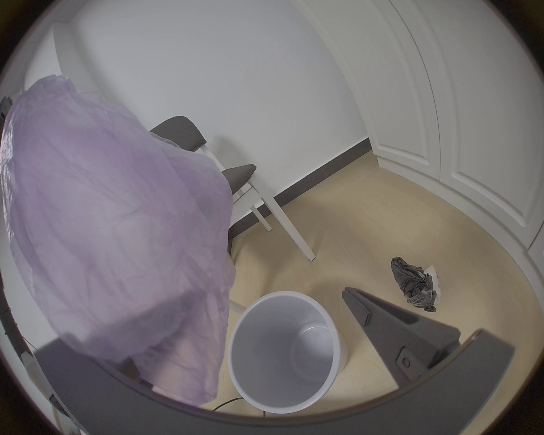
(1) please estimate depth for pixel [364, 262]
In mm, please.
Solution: Roughly 451 mm.
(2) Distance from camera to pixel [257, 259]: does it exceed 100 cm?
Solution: No.
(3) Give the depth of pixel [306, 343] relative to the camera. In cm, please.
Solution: Roughly 37.1 cm.
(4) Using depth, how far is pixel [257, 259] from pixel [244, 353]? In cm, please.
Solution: Roughly 52.3 cm.
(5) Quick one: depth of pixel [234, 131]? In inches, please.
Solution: Roughly 28.8 in.
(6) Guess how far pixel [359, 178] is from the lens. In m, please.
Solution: Roughly 0.748 m.
